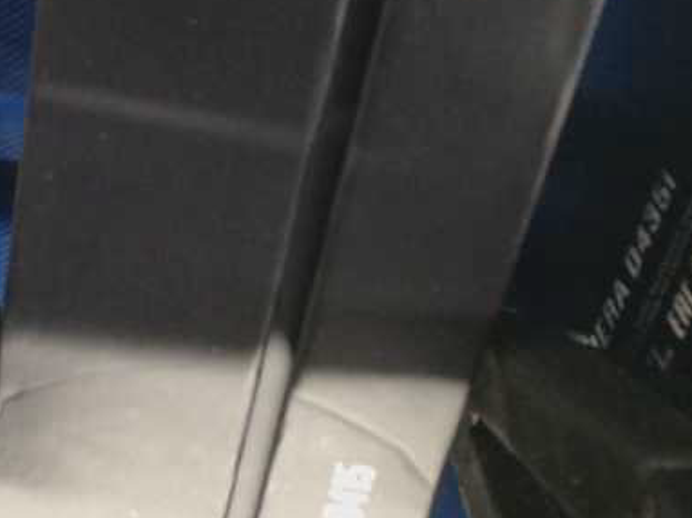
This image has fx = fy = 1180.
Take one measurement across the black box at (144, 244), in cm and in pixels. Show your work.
Physical span ≈ 3.3 cm
Edges: (15, 230), (312, 264)
Apparent span = √((312 − 15)² + (264 − 230)²) = 299 px
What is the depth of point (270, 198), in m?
0.12
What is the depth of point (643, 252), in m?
0.15
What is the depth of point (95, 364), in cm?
13.6
